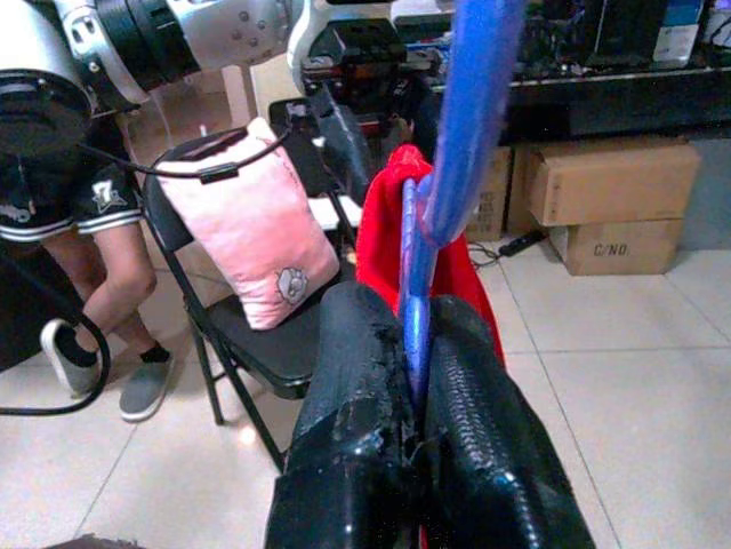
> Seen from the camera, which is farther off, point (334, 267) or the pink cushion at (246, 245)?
Point (334, 267).
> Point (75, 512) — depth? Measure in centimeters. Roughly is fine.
Roughly 103 centimeters.
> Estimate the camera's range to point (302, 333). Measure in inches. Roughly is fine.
Roughly 36 inches.
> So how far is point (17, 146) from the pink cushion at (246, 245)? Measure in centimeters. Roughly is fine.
Roughly 61 centimeters.
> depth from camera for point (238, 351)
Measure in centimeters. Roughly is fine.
Roughly 90 centimeters.
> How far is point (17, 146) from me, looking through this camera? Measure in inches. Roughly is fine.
Roughly 11 inches.
